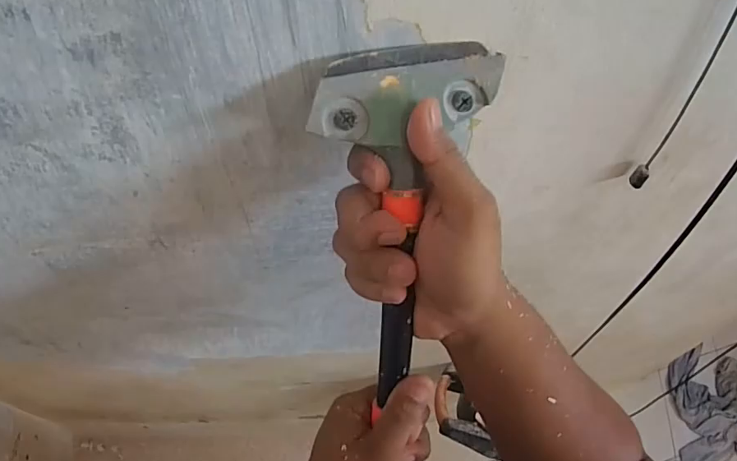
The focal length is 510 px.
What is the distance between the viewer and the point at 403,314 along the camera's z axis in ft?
0.918

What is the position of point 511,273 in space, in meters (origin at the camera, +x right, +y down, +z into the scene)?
(0.156, 0.045, 0.530)

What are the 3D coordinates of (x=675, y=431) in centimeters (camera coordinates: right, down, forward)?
(112.7, 67.9, 144.9)

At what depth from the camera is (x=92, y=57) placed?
21.1 cm

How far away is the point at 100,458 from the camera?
120.0 cm

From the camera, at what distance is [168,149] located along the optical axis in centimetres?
28.2

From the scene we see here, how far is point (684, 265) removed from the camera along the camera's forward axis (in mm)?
650

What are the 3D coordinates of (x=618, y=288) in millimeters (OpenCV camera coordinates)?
(339, 74, 617)

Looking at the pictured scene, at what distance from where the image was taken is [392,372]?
0.964 ft

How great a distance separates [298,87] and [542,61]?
13.6 centimetres

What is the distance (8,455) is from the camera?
910 millimetres

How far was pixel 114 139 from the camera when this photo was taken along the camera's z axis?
10.44 inches

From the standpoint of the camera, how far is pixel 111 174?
0.293 metres
